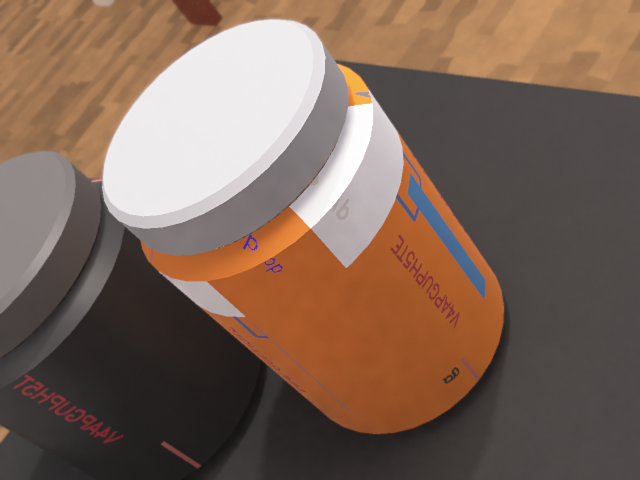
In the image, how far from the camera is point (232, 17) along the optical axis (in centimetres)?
253.9

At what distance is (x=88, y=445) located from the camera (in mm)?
261

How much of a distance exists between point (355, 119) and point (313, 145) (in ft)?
0.06

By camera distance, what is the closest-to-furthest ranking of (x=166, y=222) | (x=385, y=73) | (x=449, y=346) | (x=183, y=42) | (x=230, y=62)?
1. (x=166, y=222)
2. (x=230, y=62)
3. (x=449, y=346)
4. (x=385, y=73)
5. (x=183, y=42)

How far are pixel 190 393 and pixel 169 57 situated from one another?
96.53 inches

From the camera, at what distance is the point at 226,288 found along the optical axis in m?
0.20

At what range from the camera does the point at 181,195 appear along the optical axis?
0.19m

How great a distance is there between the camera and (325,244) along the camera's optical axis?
0.19 metres

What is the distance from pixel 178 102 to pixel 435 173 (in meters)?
0.13

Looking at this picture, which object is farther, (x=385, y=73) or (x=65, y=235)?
(x=385, y=73)

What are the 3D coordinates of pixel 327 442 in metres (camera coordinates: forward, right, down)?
(0.268, 0.002, 0.065)

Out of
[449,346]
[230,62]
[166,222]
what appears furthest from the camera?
[449,346]

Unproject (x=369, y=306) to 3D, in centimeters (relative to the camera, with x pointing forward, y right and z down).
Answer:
(20.9, 1.2, 1.7)

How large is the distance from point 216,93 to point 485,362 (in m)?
0.11

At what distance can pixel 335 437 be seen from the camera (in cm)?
26.8

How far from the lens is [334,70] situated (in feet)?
0.64

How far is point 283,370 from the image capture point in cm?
23.3

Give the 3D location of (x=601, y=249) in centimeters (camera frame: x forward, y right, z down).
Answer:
(25.7, 8.6, 0.3)

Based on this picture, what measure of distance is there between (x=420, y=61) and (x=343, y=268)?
179.1cm

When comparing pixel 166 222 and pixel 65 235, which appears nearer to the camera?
pixel 166 222

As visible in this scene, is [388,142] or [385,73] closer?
[388,142]

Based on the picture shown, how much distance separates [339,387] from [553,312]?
71 millimetres

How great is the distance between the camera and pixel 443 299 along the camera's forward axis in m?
0.22
